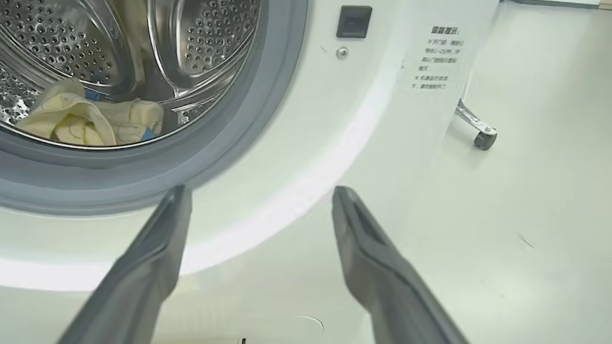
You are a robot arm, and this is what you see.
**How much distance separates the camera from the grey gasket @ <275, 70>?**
It's 257 millimeters away.

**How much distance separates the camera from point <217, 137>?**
It's 284 millimeters away.

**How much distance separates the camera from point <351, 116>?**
It's 295 millimeters away.

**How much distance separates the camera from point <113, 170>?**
It's 301 millimeters away.

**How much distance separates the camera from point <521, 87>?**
It's 1432 millimeters away.

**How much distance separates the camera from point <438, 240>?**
It's 765 millimeters away.

